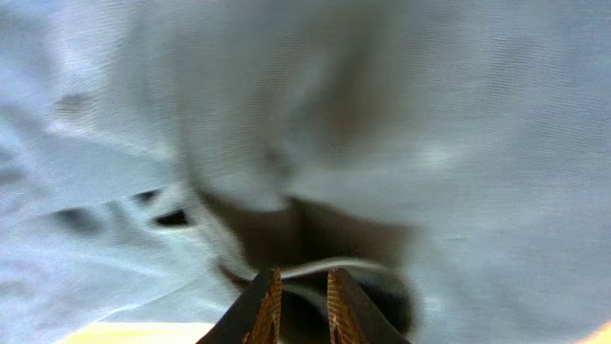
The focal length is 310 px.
Still short of the cloth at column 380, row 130 after the jaws advance 3 cm straight ahead?
=> yes
Is the cloth left or right of the gripper, and by how much in cm?
=> right 3.3 cm
in gripper frame, up/down to the cloth in cm?
=> up 3.2 cm
